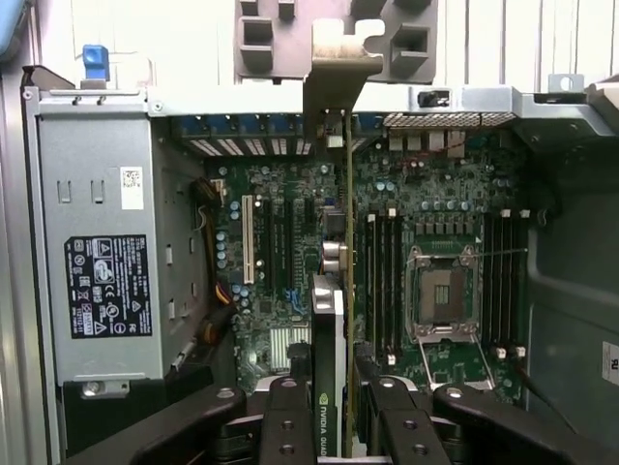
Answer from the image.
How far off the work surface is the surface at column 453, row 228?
0.9 in

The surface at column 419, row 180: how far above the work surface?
0.8 in

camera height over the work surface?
15.9 in

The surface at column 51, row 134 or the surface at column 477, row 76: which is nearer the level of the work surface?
the surface at column 477, row 76

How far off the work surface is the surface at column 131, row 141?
6.6 in

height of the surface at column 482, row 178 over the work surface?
0.8 in

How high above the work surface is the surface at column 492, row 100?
6.7 in

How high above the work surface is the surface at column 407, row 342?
0.8 in

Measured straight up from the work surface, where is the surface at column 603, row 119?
6.0 in

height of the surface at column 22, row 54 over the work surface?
0.0 in

